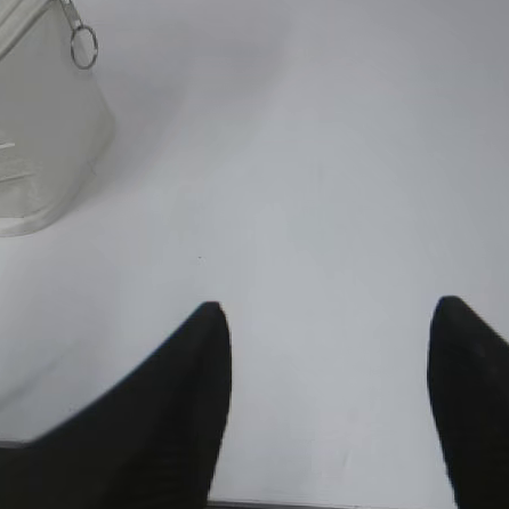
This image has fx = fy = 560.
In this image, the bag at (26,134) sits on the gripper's left.
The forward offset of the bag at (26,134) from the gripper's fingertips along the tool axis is 0.259 m.
